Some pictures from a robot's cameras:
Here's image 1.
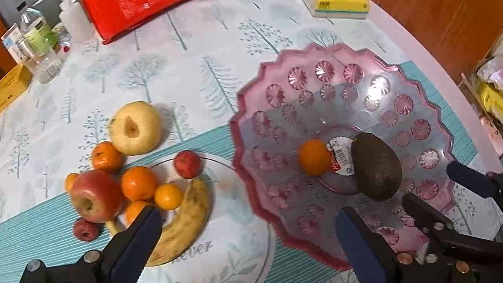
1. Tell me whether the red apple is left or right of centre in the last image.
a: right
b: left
b
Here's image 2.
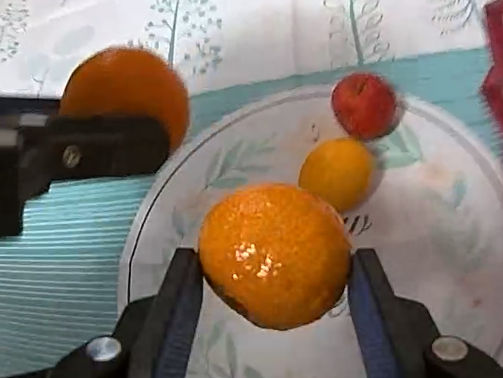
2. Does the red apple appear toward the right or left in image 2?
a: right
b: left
a
